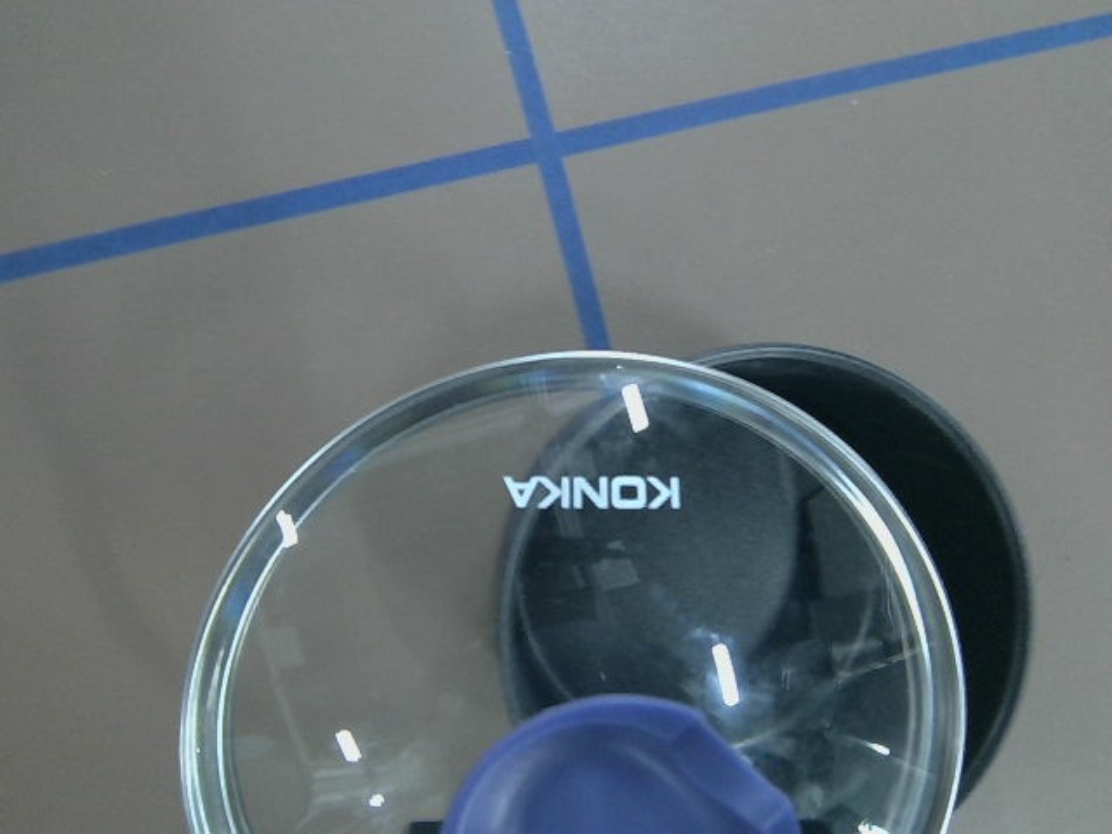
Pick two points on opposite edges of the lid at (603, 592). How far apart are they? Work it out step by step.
Real span ≈ 18.8 cm
Opposite edges: (215, 594), (940, 591)
Span in the image = √((940 − 215)² + (594 − 591)²) = 725 px
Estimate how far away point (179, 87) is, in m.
0.305
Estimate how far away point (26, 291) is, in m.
0.299
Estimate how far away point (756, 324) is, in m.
0.336
